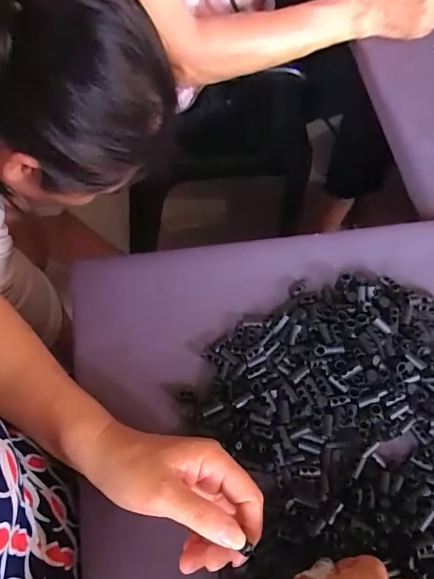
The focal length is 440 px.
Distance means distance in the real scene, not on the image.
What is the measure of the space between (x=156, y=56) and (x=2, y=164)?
0.577 ft

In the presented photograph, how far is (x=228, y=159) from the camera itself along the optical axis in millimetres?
833

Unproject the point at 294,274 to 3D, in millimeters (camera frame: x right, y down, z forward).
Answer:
(70, -5, 429)

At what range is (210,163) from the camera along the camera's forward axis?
2.757ft

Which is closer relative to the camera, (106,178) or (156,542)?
(156,542)

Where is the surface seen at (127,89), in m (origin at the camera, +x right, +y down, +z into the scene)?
(-0.079, -0.159, 0.422)

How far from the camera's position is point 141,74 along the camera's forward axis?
0.423 metres

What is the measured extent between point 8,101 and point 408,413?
16.81 inches

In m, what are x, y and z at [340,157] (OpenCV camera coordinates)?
(0.229, -0.226, 0.943)

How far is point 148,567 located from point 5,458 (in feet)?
0.493

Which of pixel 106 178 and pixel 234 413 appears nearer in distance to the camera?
pixel 234 413

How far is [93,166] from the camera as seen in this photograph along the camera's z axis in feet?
1.474

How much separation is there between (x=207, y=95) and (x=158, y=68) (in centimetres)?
32.6

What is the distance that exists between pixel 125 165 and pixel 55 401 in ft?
0.818

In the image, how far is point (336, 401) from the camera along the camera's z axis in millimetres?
353

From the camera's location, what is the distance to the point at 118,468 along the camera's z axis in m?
0.264

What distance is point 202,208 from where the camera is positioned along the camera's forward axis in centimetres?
93.8

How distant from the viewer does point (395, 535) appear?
290mm

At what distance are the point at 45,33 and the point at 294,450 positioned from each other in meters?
0.387

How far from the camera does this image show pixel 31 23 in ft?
1.301
